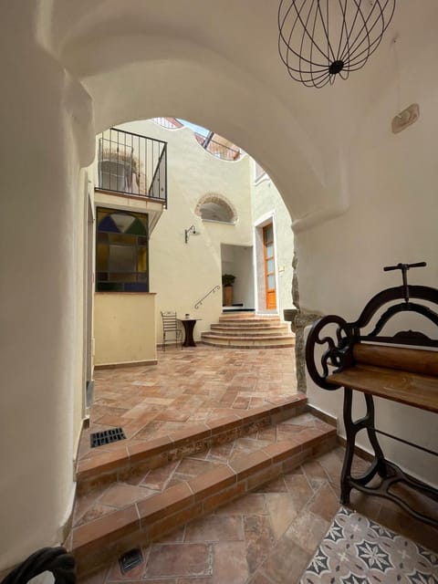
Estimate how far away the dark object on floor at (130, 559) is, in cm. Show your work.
Edge pixels: (119, 566), (142, 553)
Real span ~ 12.1 cm
Span in pixels = sqrt((142 - 119)**2 + (566 - 553)**2) = 26 px
Focal length ~ 230 px
Depth = focal length * real span / span in pixels = 230 * 12.1 / 26 = 107.0 cm
